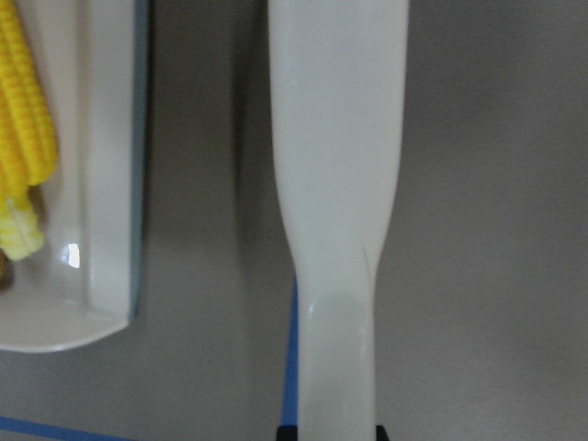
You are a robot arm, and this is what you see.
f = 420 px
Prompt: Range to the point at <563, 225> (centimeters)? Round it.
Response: 20 cm.

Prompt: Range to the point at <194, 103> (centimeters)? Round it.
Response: 22 cm.

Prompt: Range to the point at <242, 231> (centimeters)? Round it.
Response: 23 cm.

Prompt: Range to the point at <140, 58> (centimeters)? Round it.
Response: 22 cm.

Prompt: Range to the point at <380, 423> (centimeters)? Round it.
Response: 24 cm.

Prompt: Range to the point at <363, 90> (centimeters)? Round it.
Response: 12 cm.

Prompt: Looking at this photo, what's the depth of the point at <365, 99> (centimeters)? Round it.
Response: 13 cm.

